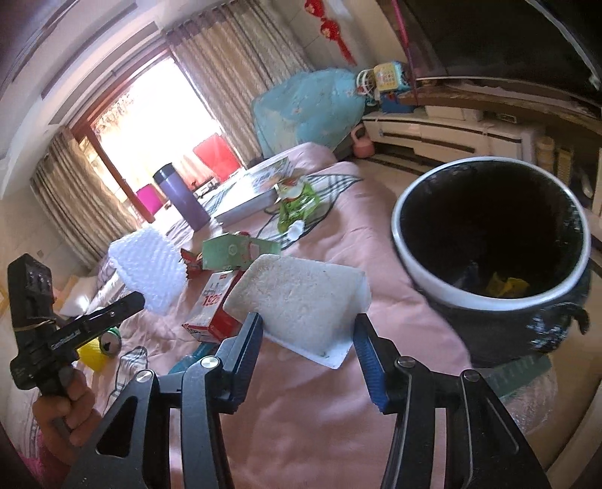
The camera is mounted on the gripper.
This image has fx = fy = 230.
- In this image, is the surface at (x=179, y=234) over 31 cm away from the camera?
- Yes.
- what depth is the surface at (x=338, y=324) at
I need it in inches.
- 4.1 in.
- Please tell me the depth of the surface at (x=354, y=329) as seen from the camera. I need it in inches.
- 4.4 in.
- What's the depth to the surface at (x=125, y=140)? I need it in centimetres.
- 238.3 cm.
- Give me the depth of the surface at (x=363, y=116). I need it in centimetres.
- 139.7 cm.
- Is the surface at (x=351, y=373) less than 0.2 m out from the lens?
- Yes.
